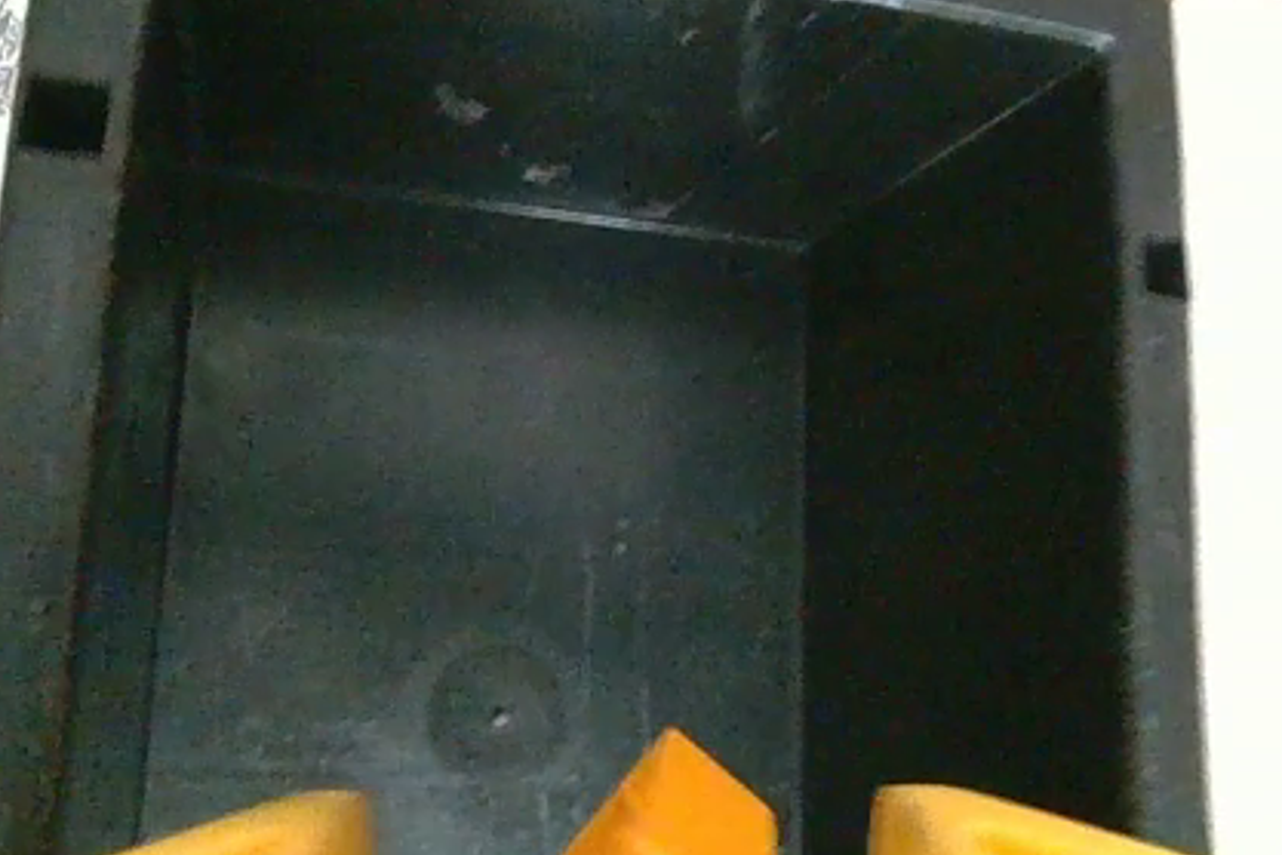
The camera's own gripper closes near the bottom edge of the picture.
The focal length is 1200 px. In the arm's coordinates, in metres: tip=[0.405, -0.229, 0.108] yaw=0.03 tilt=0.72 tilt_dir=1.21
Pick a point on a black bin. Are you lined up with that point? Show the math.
Black bin: pixel (548, 339)
Spot straight below the gripper: (438, 758)
Gap right in the picture ≈ 0.016 m
Gap up in the picture ≈ 0.064 m
Picture right, in the arm's axes = (cos(yaw), sin(yaw)) = (cos(0.03), sin(0.03)) = (1.000, 0.030)
Picture up, in the arm's axes = (-sin(yaw), cos(yaw)) = (-0.030, 1.000)
Move = gap right · picture right + gap up · picture up = 0.016 · (1.000, 0.030) + 0.064 · (-0.030, 1.000) = (0.014, 0.064) m
Target = tip + move = (0.405, -0.229) + (0.014, 0.064) = (0.419, -0.165) m
Distance to move = √(0.014² + 0.064²) = 0.066 m
Lined up (within 0.02 m)? 0.066 ≥ 0.02, so no
